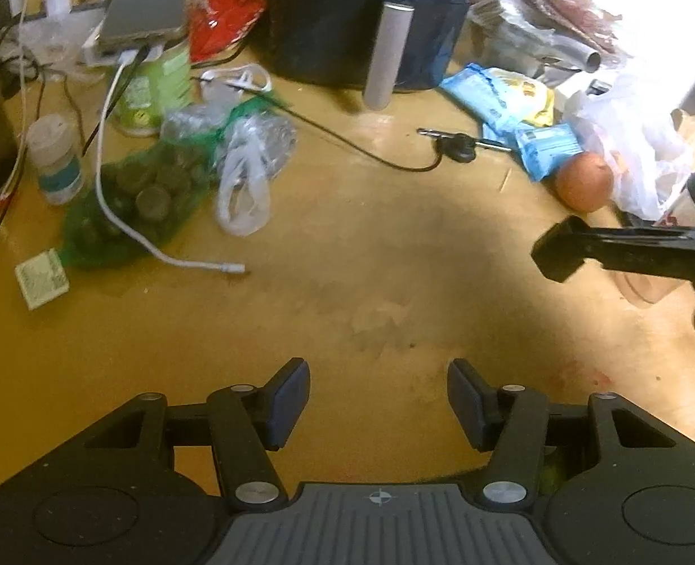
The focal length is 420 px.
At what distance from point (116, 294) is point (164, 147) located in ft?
0.399

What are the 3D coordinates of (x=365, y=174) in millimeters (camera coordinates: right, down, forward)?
(16, -103, 394)

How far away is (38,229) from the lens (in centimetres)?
27.8

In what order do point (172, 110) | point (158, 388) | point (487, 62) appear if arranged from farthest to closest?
1. point (487, 62)
2. point (172, 110)
3. point (158, 388)

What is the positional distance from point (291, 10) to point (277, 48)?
57mm

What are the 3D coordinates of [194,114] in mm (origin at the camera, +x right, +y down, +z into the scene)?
(-141, -150, 338)

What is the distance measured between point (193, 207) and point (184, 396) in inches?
5.79

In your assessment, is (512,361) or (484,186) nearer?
(512,361)

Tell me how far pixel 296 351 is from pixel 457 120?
35.9 centimetres

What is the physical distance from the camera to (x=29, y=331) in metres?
0.240

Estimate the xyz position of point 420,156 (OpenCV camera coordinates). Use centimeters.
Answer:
(7.7, -13.5, 42.8)

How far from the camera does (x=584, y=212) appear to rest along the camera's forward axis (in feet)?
1.394

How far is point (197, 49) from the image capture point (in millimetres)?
401

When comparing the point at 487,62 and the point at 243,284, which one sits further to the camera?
the point at 487,62

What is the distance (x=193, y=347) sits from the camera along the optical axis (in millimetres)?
269

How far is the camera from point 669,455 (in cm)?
5.7

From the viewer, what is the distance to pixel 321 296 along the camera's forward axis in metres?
0.311

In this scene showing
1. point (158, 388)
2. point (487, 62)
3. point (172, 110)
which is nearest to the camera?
point (158, 388)

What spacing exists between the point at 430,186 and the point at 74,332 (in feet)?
1.131

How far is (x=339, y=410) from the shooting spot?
266 mm

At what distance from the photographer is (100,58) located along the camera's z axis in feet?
0.750

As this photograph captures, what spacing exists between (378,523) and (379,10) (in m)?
0.450
